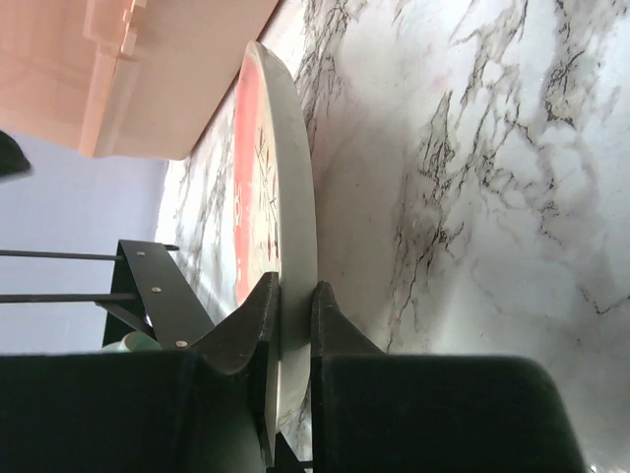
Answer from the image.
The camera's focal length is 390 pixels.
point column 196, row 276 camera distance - 17 in.
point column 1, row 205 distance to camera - 20 in.
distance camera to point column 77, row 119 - 15 in.
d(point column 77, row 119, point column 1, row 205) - 9 in.
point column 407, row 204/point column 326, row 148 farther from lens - Point column 326, row 148.
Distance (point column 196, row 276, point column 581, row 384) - 15 in.
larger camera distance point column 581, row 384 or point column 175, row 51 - Point column 175, row 51.
